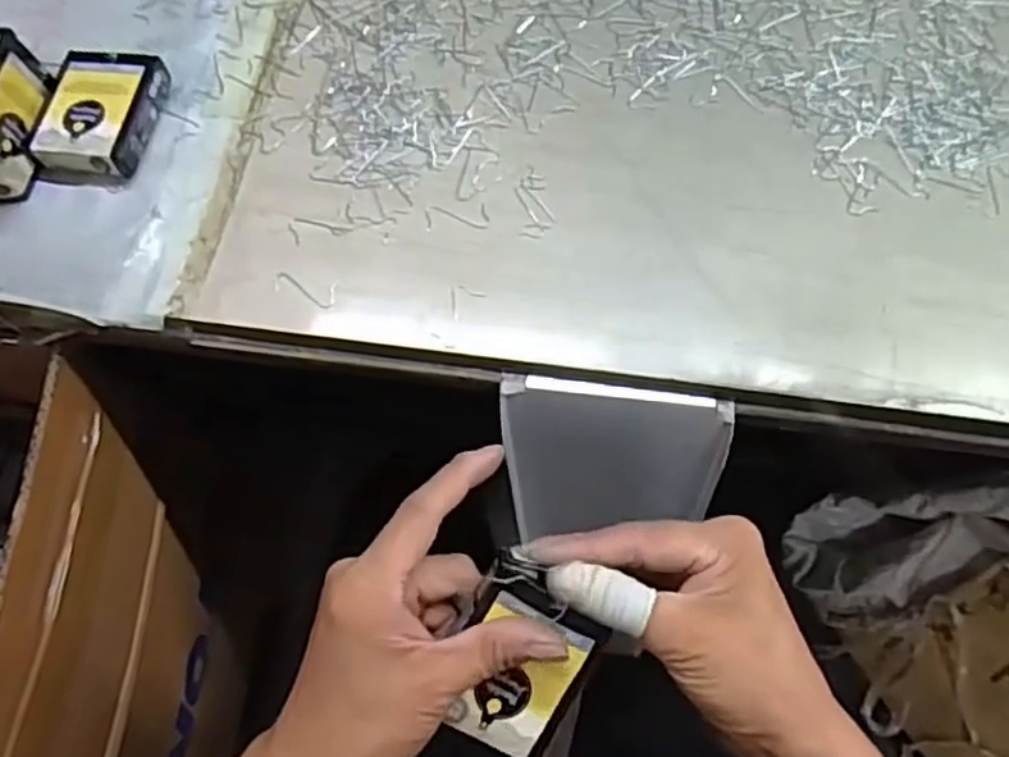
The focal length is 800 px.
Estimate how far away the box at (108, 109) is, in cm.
45.2
